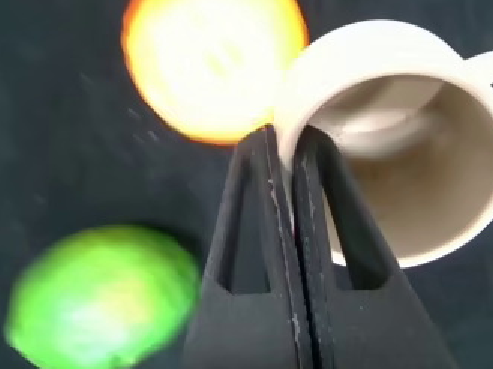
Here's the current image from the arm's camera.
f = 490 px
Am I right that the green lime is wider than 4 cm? yes
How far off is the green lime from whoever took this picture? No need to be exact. approximately 19 cm
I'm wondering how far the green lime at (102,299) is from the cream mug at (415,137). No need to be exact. approximately 13 cm
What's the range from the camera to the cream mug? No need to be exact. approximately 13 cm
